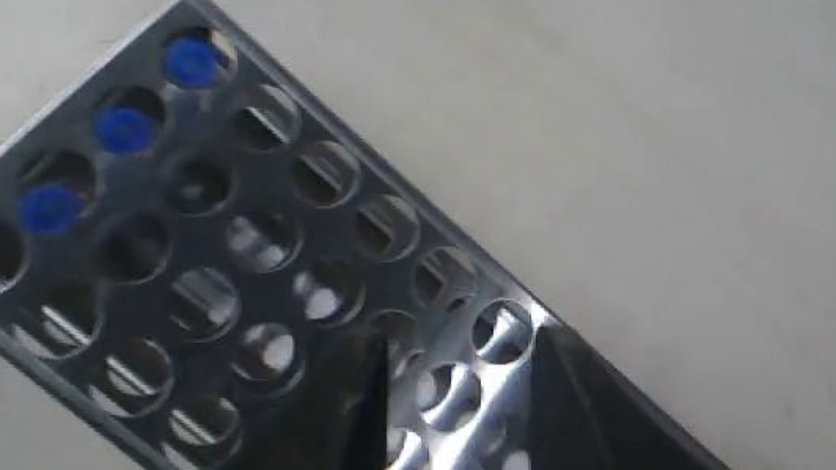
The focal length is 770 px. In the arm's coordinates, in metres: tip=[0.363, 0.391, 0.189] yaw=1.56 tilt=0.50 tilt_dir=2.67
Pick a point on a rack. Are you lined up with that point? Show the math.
Rack: at (266, 179)
Where the gripper would land: (361, 313)
Offset right in the picture ≈ -0.029 m
Offset up in the picture ≈ 0.040 m
Picture right, in the arm's axes = (cos(yaw), sin(yaw)) = (cos(1.56), sin(1.56)) = (0.011, 1.000)
Picture up, in the arm's axes = (-sin(yaw), cos(yaw)) = (-1.000, 0.011)
Move = offset right · picture right + offset up · picture up = -0.029 · (0.011, 1.000) + 0.040 · (-1.000, 0.011) = (-0.040, -0.029) m
New position = tip + move = (0.363, 0.391) + (-0.040, -0.029) = (0.323, 0.362) m
Length of the move = √((-0.040)² + (-0.029)²) = 0.049 m
Lined up (within 0.02 m)? 0.049 ≥ 0.02, so no
